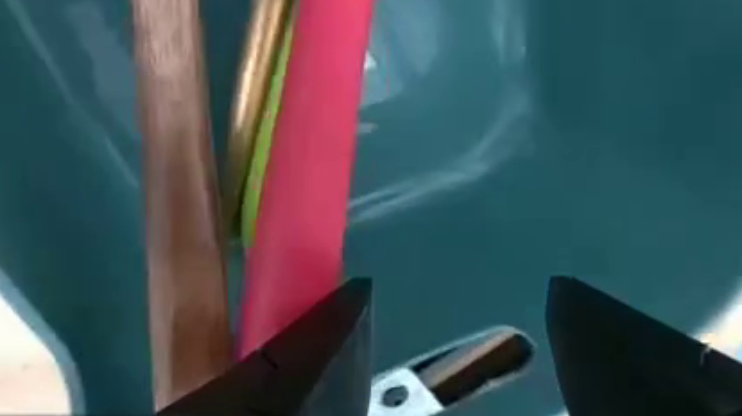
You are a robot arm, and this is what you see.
**Question:** With a dark bar growing down from the image's top, would the red utensil at column 319, row 90 stay uncovered longer than the gold spoon handle at column 276, row 0?
**Answer:** yes

**Question:** If the wooden spoon at column 176, row 128 got shoved away from the red utensil at column 319, row 90, would it move to the right from the camera's view?
**Answer:** no

**Question:** Which image direction, left or right, takes a centred tool toward the wooden spoon at column 176, row 128?
**Answer:** left

